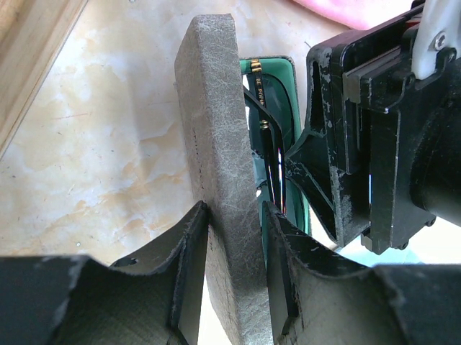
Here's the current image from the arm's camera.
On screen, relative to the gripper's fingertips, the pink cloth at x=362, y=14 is higher.
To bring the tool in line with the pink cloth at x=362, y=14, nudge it right.
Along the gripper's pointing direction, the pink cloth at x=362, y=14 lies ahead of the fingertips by 0.141 metres.
